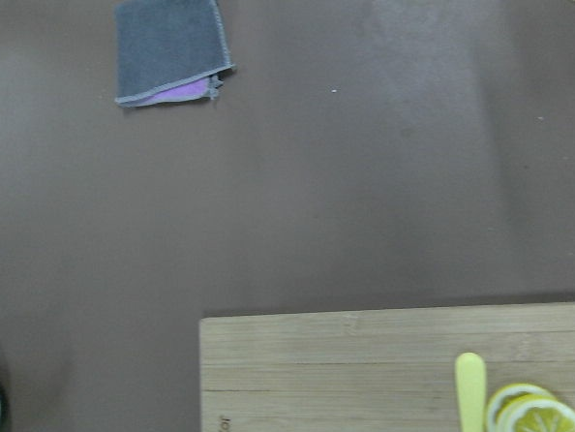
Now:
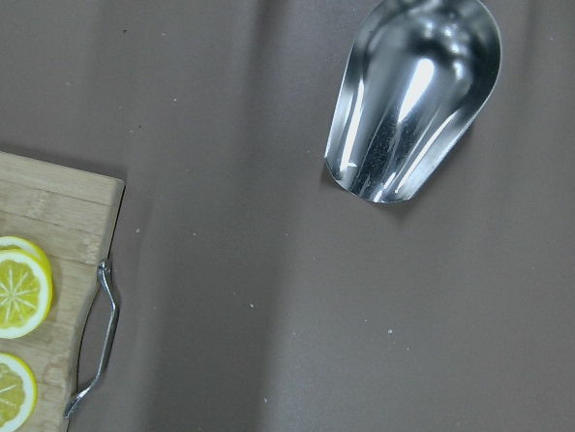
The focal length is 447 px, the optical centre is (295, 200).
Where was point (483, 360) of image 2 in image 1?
out of view
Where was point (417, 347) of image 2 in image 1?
out of view
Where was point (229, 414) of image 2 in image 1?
out of view
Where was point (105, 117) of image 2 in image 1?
[540, 249]
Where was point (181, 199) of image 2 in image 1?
out of view
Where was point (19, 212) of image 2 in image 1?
[508, 359]
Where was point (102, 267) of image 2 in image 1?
out of view
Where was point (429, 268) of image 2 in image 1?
out of view
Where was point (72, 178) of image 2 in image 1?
[546, 314]
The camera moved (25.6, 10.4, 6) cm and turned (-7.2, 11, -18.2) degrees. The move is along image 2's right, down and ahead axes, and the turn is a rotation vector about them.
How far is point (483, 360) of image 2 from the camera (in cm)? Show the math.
Match in image 1: out of view, so can't triangulate
Depth ≈ 31.8 cm
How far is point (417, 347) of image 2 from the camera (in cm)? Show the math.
Match in image 1: out of view, so can't triangulate
Depth ≈ 32.0 cm
